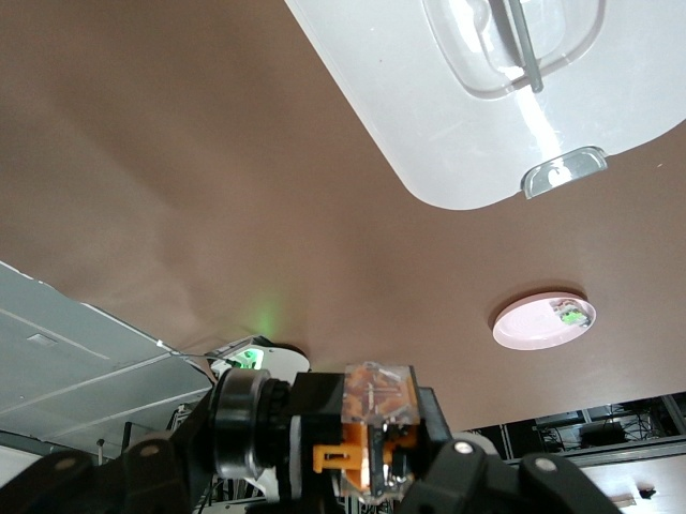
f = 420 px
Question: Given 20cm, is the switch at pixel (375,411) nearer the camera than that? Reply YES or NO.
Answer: YES.

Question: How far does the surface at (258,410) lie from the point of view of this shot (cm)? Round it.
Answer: 13cm.

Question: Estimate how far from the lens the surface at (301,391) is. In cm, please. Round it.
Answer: 14cm.

